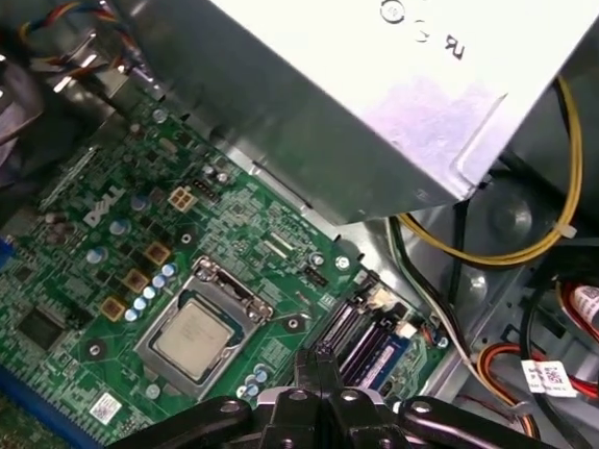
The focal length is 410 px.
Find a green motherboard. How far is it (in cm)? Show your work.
Location: (165, 287)
Edge pixels: (62, 414), (248, 175)
Size in pixels = √((248 - 62)² + (414 - 175)²) = 303 px
True size ≈ 16.0 cm
Distance = focal length × true size / size in pixels = 410 × 16.0 / 303 = 21.7 cm
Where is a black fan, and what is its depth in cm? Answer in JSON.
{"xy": [17, 126], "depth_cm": 15.5}
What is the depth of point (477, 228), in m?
0.26
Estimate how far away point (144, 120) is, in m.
0.23
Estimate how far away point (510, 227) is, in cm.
25.8
